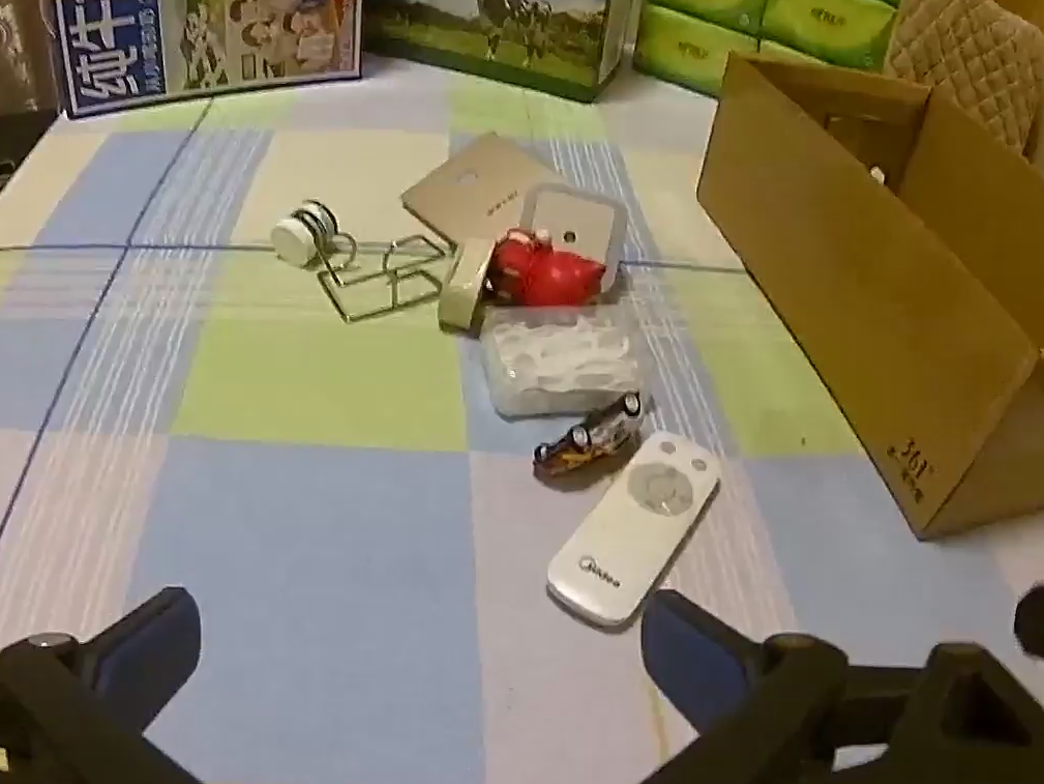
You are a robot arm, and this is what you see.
the red toy located at column 526, row 270 len (centimeters) = 6.3
depth of the white remote (centimeters) = 32.1
